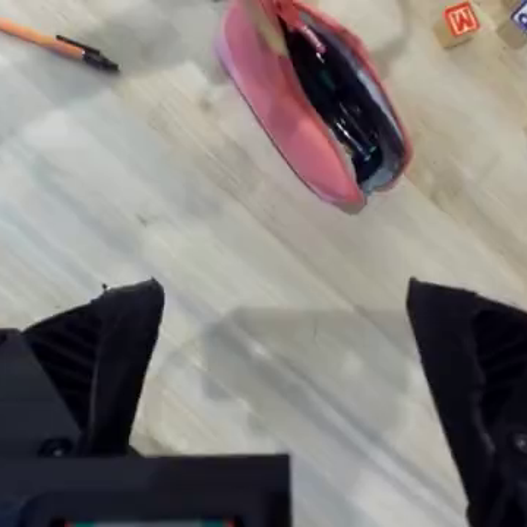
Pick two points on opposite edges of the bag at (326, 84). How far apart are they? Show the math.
True span ~ 12.0 cm
Endpoints: (262, 128), (368, 57)
Span in the image = sqrt((368 - 262)**2 + (128 - 57)**2) = 128 px
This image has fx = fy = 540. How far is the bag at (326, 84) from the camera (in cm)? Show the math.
Distance from the camera = focal length * true span / span in the image = 540 * 12.0 / 128 = 50.6 cm
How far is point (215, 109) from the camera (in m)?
0.536
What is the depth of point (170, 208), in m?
0.529
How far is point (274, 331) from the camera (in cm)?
53.3
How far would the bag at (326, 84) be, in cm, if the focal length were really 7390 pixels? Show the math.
Distance from the camera = focal length * true span / span in the image = 7390 * 12.0 / 128 = 692.8 cm
